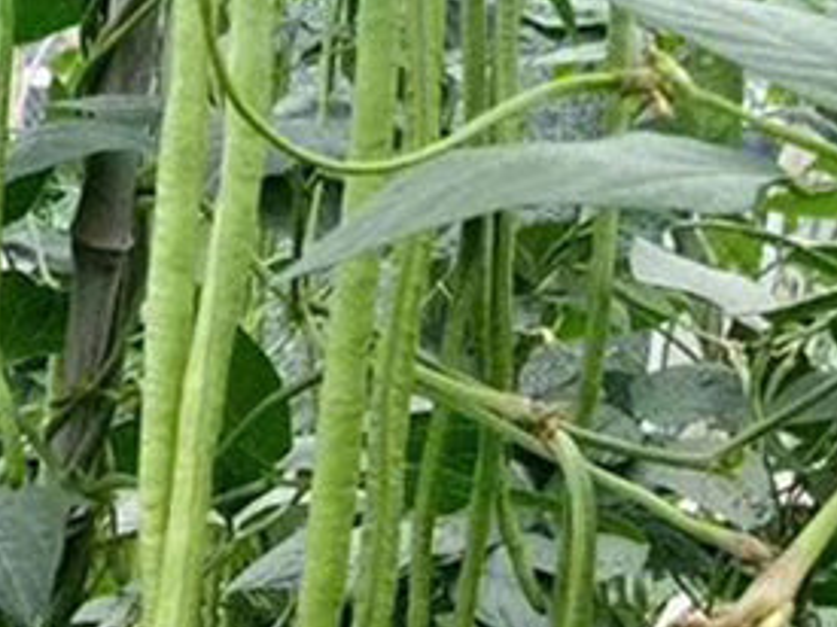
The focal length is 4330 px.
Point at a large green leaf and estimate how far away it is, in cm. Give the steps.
Pixel: (549, 187)
Edges: (311, 248), (762, 162)
Apparent size = sqrt((762 - 311)^2 + (248 - 162)^2) = 459 px
Actual size: about 10.9 cm
Distance from the camera = focal length * actual size / apparent size = 4330 * 10.9 / 459 = 102.8 cm
